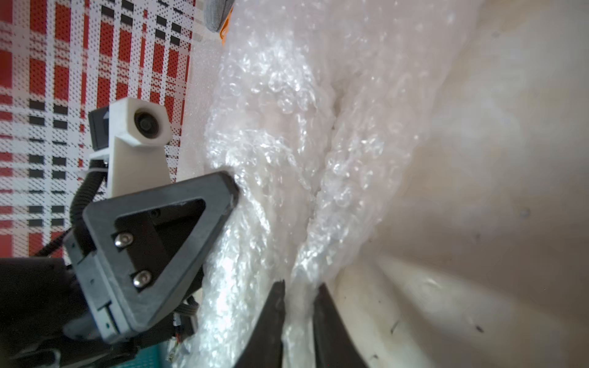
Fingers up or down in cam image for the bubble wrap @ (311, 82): up
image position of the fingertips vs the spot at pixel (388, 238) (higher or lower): lower
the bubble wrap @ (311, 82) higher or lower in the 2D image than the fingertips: higher
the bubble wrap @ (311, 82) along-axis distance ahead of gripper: 3.8 centimeters
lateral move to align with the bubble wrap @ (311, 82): 0.6 centimeters right
